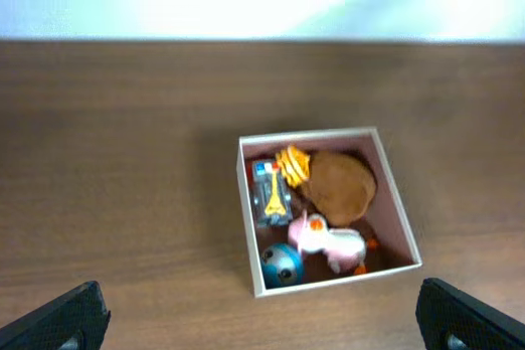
the blue ball observed depth - 0.392 meters
grip width for the brown plush animal - 0.103 meters
the blue ball aperture needed - 0.049 meters
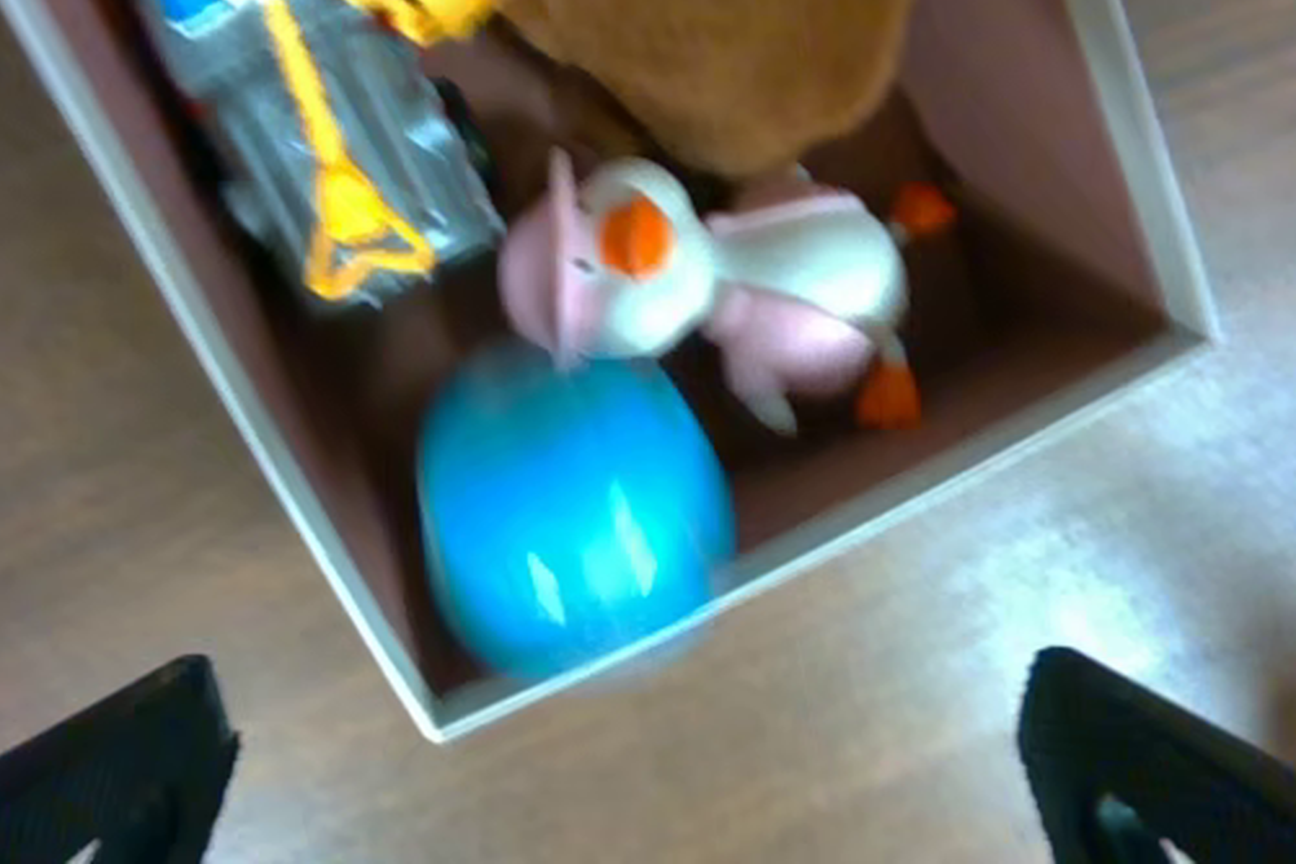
the blue ball observed depth - 0.175 meters
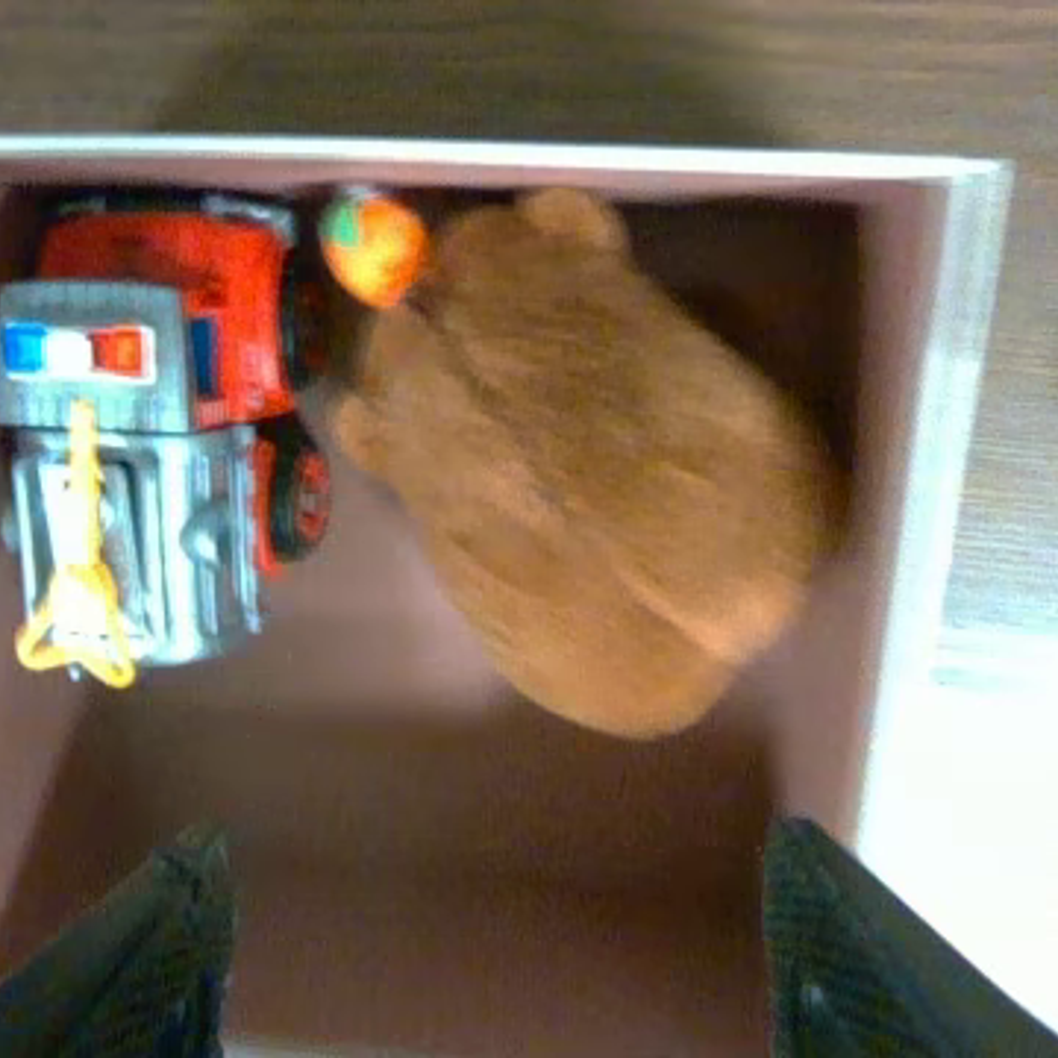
the yellow toy at (74, 633) observed depth - 0.196 meters
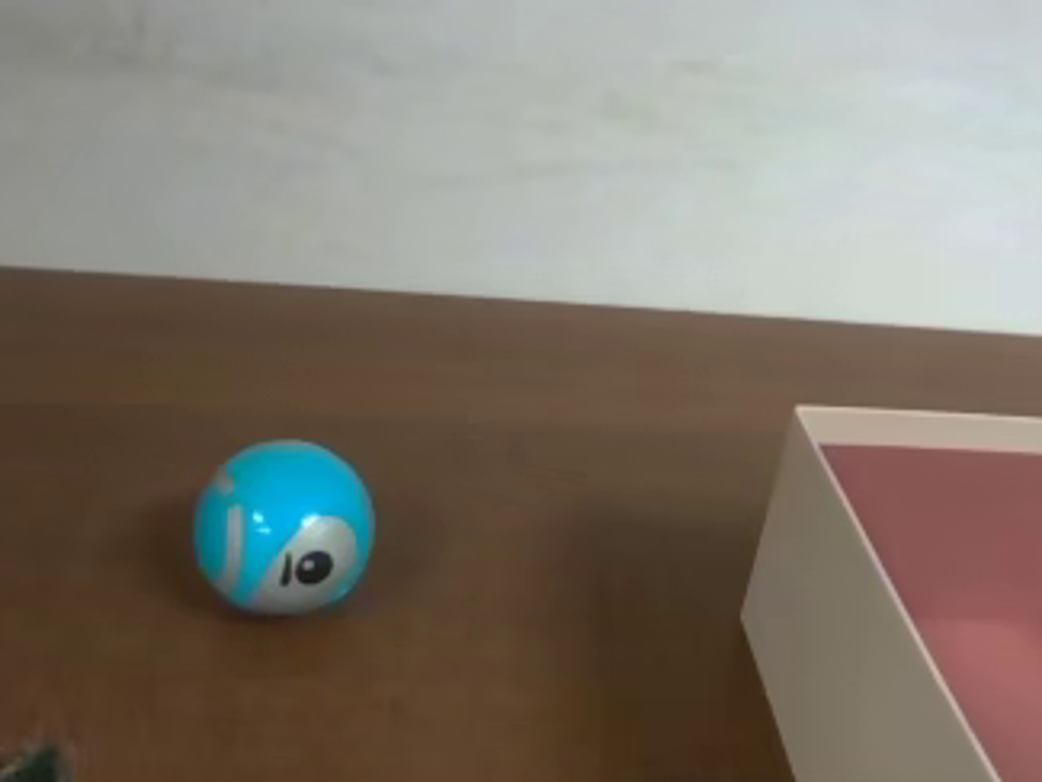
the blue ball observed depth - 0.332 meters
